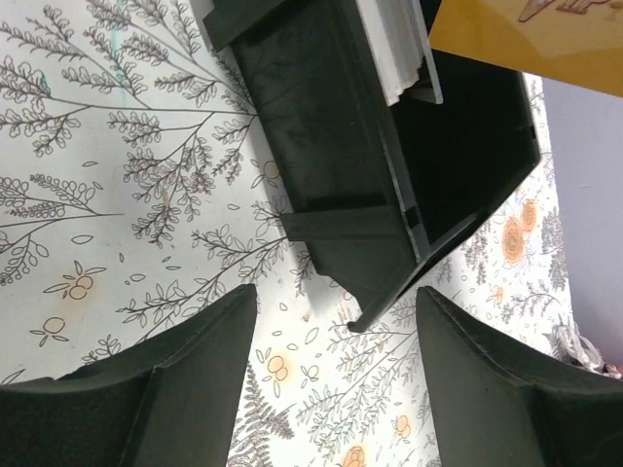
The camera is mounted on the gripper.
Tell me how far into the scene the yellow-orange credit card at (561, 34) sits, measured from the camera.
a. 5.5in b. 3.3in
a
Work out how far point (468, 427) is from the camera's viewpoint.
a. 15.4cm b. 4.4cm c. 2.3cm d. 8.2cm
d
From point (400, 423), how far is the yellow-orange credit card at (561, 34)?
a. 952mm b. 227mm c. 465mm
b
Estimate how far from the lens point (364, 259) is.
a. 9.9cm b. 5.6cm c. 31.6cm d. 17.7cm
d
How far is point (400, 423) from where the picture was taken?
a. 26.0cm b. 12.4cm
a
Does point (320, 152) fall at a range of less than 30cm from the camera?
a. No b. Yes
b
